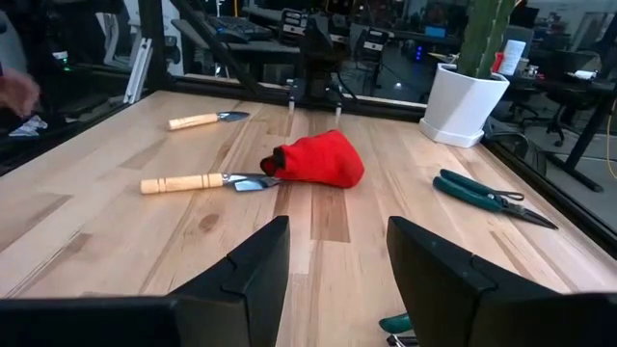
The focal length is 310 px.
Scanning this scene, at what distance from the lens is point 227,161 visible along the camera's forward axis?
0.46 meters

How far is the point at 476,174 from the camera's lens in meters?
0.53

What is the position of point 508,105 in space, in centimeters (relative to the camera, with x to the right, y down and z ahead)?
(226.2, -78.7, 360.7)

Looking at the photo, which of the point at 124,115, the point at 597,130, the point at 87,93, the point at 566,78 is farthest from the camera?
the point at 597,130

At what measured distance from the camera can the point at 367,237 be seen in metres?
0.35

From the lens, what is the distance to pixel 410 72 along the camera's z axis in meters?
3.86

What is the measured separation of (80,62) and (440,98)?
2.684 ft

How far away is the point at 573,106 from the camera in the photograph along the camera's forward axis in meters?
3.44

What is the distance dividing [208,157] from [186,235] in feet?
0.57

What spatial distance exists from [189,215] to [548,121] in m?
4.53

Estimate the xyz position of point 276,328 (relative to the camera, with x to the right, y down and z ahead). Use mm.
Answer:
(-11, 42, 85)

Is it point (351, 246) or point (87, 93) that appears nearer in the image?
point (351, 246)

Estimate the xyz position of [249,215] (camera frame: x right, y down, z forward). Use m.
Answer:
(-0.074, 0.048, 0.354)

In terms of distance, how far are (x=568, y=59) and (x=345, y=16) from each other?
2.66 meters

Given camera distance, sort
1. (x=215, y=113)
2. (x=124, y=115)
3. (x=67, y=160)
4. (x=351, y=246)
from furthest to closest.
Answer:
1. (x=215, y=113)
2. (x=124, y=115)
3. (x=67, y=160)
4. (x=351, y=246)

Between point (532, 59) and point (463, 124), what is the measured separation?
252.7 centimetres

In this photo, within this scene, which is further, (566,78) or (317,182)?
(566,78)

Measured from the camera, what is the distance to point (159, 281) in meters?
0.26

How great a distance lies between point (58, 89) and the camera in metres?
0.71

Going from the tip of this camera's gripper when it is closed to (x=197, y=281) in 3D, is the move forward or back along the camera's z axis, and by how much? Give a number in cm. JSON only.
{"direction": "back", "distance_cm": 4.7}

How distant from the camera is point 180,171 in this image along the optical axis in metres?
0.42

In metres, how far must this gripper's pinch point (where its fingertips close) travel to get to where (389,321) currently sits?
0.17

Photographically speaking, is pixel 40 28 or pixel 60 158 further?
pixel 40 28

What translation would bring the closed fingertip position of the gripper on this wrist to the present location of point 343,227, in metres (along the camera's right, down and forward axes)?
(0.023, 0.044, 0.248)

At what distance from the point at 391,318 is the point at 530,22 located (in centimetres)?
430.2

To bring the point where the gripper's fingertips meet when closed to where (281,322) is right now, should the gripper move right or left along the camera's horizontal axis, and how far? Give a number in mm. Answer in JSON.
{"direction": "left", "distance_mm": 36}

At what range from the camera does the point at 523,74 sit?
7.267 feet
